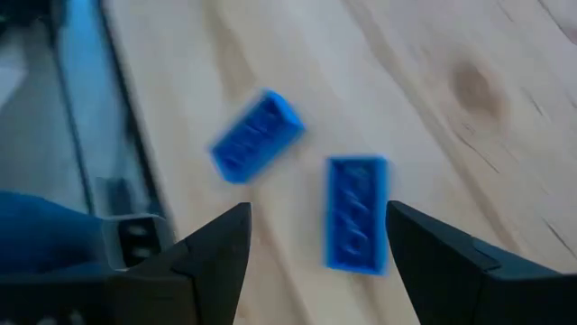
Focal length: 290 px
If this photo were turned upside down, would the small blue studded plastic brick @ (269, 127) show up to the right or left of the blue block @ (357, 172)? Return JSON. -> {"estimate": "right"}
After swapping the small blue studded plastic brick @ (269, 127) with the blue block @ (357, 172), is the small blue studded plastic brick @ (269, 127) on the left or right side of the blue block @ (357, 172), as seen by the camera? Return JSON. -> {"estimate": "right"}
